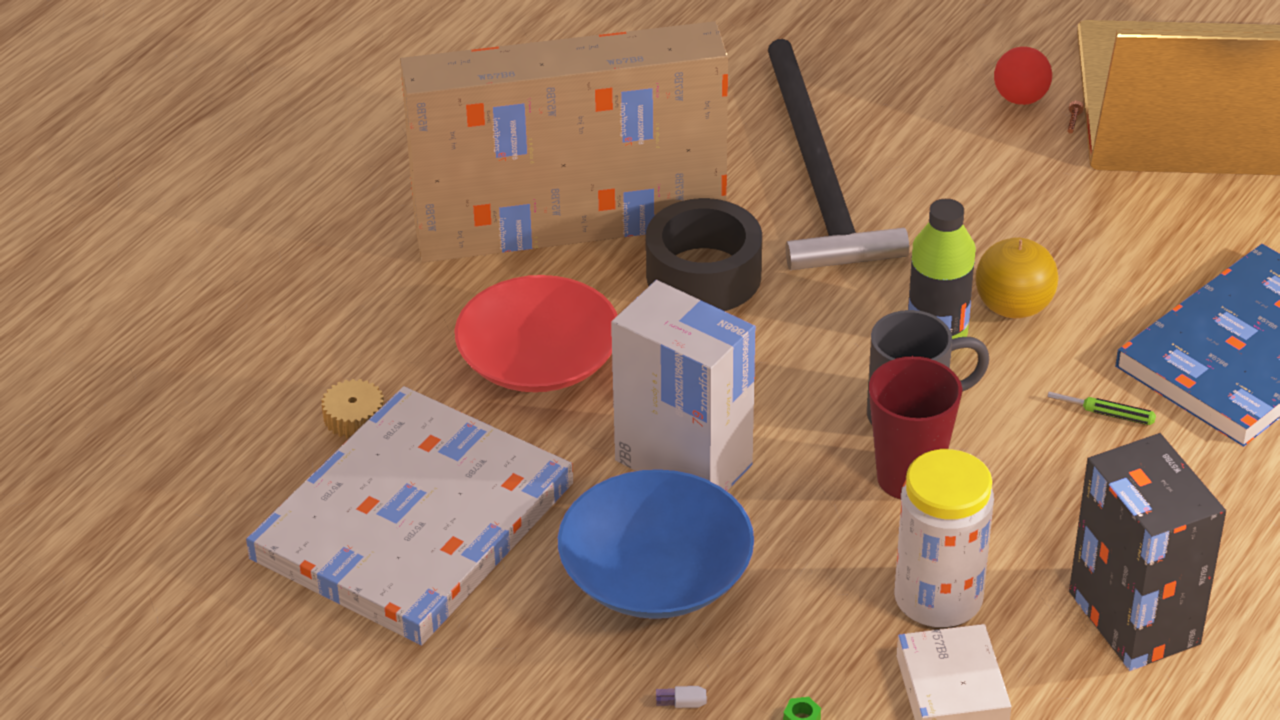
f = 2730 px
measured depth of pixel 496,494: 2.26 meters
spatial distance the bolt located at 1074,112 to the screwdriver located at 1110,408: 0.42 meters
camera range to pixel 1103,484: 2.09 meters
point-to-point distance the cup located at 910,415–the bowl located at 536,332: 0.36 meters
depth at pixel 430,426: 2.32 meters
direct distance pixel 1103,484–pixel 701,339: 0.34 meters
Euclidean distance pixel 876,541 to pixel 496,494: 0.32 meters
